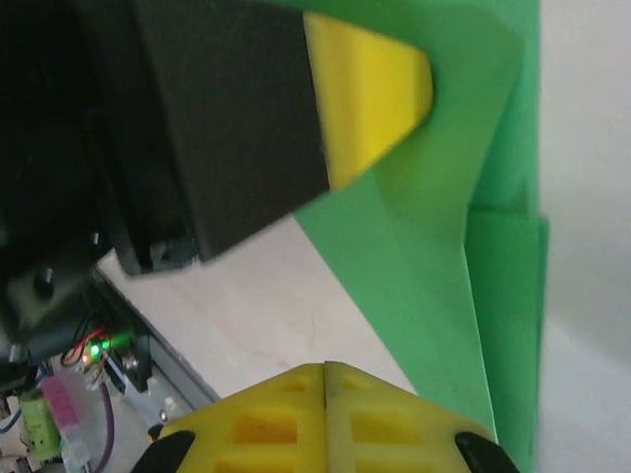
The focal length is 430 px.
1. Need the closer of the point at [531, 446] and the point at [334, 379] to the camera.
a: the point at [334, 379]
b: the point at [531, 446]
a
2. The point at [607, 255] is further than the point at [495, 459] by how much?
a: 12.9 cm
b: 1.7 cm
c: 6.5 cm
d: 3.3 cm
d
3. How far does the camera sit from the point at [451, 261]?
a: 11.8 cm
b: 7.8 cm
a
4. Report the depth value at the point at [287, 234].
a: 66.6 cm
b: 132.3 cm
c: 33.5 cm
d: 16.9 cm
d
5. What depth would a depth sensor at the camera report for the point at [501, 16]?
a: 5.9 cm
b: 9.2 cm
b
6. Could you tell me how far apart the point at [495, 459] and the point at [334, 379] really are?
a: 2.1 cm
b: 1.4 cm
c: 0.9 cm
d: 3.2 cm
d
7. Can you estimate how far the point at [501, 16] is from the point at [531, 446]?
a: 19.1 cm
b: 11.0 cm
b
